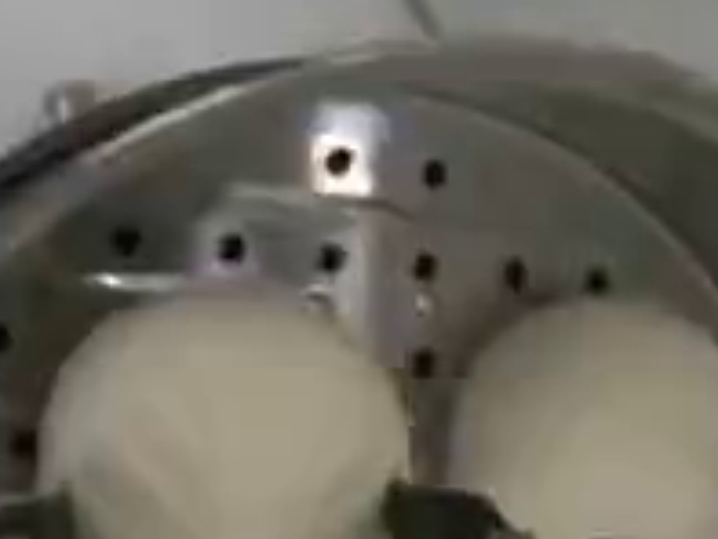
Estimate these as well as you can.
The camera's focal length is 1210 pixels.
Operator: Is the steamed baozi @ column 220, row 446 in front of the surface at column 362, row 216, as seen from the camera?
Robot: yes
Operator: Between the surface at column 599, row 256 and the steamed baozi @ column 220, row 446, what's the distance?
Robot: about 14.3 centimeters
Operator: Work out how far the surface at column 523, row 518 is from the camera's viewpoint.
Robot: about 26.6 centimeters
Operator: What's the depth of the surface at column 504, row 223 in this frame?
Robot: about 29.6 centimeters
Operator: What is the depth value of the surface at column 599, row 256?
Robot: about 30.8 centimeters
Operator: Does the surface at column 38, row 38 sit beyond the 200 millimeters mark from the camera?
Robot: yes
